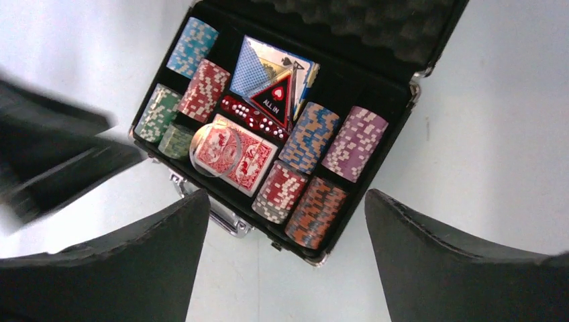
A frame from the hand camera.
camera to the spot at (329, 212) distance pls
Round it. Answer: 28 centimeters
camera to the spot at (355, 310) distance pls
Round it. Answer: 31 centimeters
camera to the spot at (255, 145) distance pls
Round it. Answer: 33 centimeters
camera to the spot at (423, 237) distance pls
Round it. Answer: 9 centimeters
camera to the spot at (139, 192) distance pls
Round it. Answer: 41 centimeters
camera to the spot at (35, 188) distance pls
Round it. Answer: 17 centimeters
